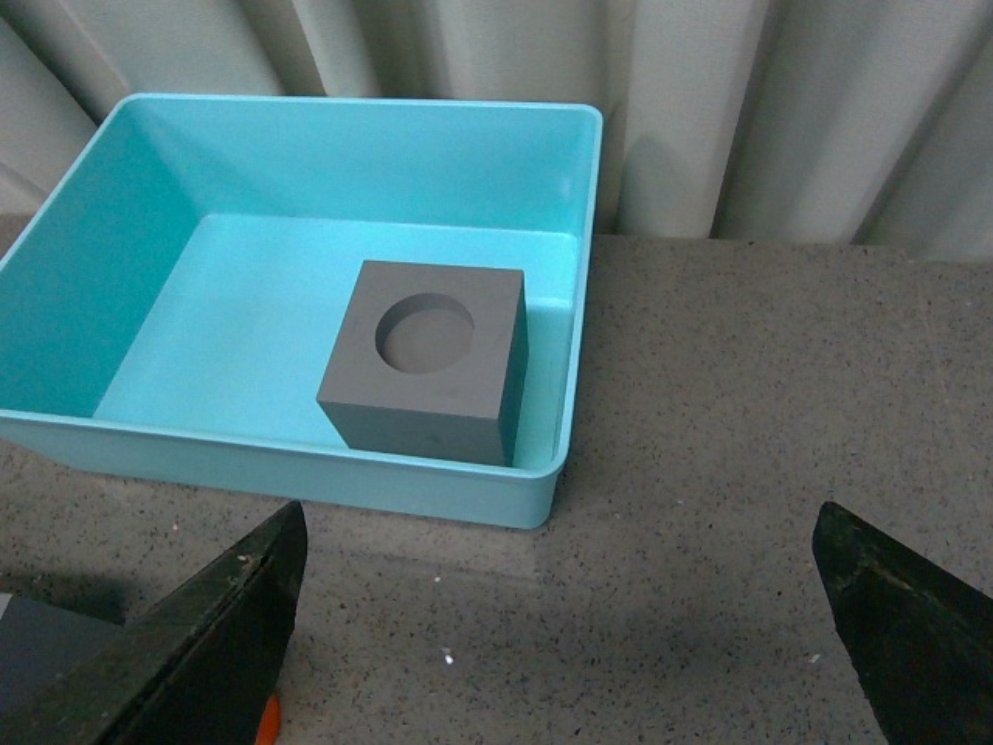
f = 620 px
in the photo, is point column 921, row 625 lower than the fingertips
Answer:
Yes.
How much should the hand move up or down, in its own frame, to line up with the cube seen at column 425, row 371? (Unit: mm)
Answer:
81 down
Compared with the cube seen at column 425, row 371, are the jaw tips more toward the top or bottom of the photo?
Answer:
Bottom.
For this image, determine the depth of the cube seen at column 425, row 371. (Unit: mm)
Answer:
309
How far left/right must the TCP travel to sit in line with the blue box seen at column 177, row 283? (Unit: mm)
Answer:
243 to the left
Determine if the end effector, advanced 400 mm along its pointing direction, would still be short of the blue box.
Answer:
No.
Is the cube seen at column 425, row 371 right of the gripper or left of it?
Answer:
left
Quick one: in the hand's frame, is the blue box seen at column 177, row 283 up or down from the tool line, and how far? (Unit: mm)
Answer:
94 down
